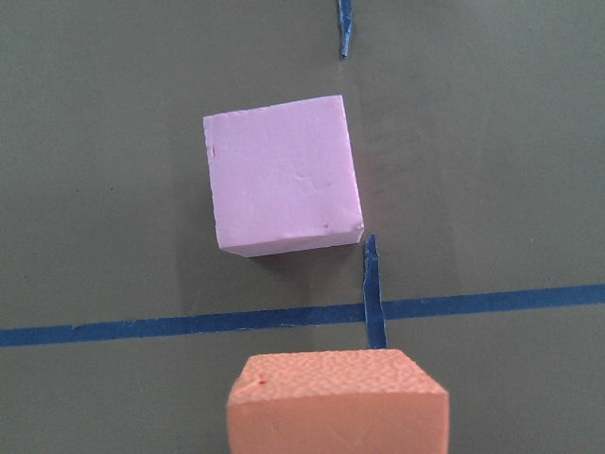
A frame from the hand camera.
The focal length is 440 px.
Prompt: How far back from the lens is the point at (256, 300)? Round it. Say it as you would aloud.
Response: twenty-four centimetres

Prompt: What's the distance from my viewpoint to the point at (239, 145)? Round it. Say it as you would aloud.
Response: nineteen centimetres

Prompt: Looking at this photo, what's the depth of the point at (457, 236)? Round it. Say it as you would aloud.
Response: twenty-four centimetres

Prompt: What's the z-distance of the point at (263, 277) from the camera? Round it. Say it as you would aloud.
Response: twenty-four centimetres

